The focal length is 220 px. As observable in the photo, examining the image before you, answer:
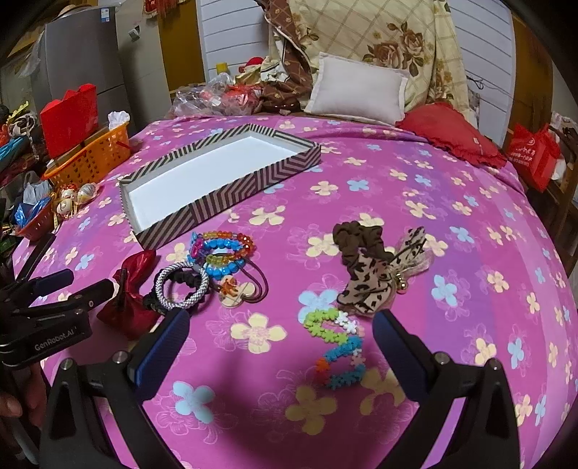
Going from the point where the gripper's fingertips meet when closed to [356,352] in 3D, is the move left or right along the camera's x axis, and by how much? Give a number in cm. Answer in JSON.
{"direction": "right", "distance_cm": 6.1}

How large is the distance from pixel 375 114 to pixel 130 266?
0.895 m

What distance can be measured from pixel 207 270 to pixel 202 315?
1.91 inches

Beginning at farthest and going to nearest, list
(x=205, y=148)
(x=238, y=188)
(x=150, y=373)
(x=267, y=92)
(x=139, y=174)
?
(x=267, y=92) > (x=205, y=148) > (x=139, y=174) > (x=238, y=188) > (x=150, y=373)

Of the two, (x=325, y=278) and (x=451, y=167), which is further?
(x=451, y=167)

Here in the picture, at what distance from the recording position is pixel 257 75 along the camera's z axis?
0.846 meters

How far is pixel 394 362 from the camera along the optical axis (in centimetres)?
7.6

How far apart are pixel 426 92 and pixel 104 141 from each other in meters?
1.216

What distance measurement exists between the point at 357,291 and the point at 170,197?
0.323 m

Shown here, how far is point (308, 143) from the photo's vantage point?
37.6cm

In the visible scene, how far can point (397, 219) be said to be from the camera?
269 mm

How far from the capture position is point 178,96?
2.352 feet

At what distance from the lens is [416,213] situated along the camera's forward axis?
0.276 meters

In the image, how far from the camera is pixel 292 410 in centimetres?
13.3

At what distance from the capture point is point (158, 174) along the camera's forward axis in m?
0.396

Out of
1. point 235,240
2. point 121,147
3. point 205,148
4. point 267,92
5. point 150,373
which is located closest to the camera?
point 150,373

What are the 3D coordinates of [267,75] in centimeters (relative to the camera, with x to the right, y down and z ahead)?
(-5.4, -79.5, 80.1)

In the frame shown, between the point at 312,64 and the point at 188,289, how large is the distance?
106.2cm

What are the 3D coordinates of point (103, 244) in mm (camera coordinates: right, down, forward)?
(-285, -5, 275)

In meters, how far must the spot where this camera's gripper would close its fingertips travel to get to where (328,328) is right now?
0.071

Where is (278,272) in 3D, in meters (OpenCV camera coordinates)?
(-0.001, 0.026, 0.223)

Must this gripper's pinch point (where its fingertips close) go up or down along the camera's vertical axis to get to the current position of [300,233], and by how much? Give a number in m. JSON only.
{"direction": "up", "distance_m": 0.053}

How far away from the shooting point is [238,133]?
0.472 m

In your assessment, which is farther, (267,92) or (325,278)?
(267,92)

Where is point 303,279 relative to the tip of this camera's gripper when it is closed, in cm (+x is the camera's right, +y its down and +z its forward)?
(2.3, -0.5, 8.7)

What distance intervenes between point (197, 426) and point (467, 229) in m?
0.413

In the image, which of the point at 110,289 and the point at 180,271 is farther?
the point at 180,271
